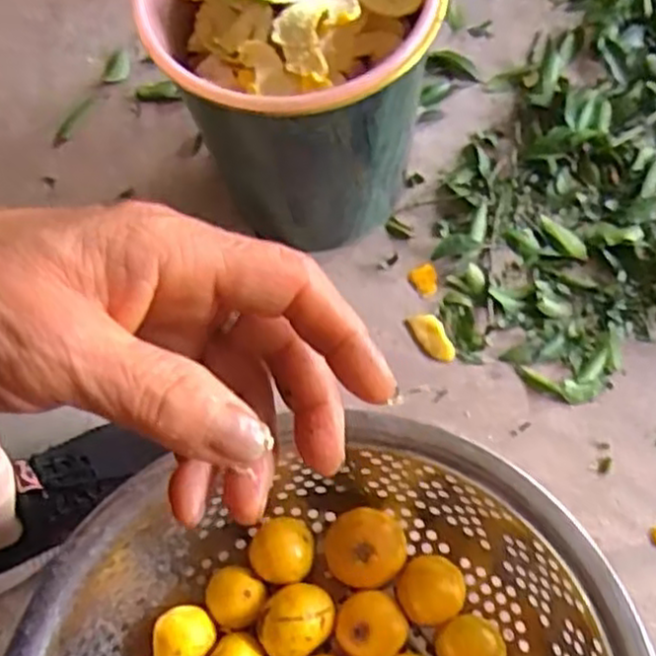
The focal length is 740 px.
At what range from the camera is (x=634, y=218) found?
0.719 m

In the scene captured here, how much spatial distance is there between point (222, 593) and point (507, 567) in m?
0.224

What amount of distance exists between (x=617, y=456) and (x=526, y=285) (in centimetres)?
18.1

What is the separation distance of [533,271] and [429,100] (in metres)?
0.224

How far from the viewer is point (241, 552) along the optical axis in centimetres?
61.0

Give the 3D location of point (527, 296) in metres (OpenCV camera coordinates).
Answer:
(0.193, -0.027, 0.701)

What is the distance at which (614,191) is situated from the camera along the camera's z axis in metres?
0.734

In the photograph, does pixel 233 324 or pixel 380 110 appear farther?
pixel 380 110

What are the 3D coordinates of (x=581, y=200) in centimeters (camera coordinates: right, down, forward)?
(25.5, -12.4, 73.3)

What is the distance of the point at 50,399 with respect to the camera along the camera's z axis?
182mm

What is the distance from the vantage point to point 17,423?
27.64 inches

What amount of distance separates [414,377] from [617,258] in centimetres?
23.1

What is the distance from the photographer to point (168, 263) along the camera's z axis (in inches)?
7.77

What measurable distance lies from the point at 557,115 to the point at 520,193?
96 mm

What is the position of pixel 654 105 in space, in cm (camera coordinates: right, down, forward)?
(34.4, -22.9, 77.0)

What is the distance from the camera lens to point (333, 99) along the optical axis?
1.692 feet

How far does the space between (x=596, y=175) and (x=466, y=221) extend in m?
0.142

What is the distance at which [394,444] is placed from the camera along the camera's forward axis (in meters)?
0.529

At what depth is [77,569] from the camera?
50.4cm
